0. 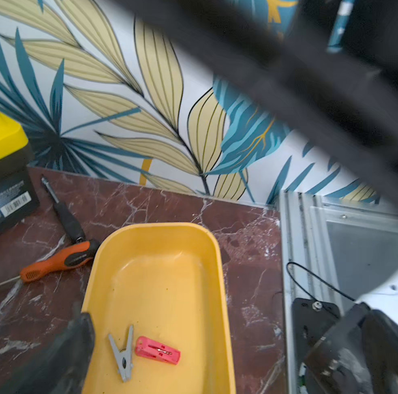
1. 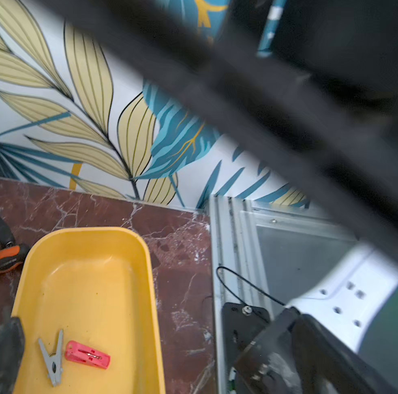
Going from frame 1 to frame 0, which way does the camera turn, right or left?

left

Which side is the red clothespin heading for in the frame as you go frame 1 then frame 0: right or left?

right

